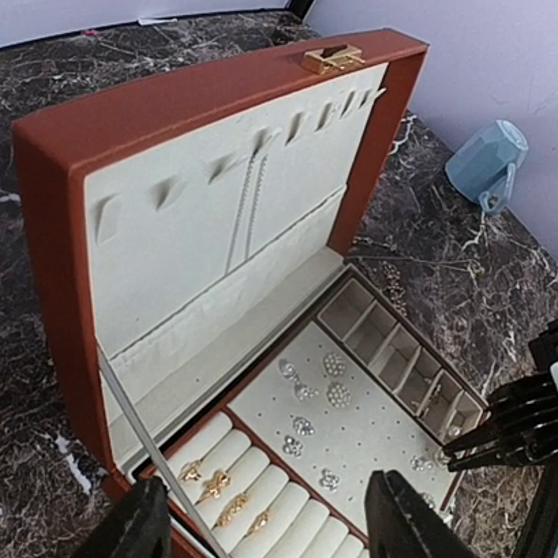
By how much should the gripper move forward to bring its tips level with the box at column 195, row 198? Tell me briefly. Estimated 4.0 in.
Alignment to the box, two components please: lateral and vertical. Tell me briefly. 1.0 in left and 1.4 in up.
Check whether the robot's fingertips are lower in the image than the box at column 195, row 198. Yes.
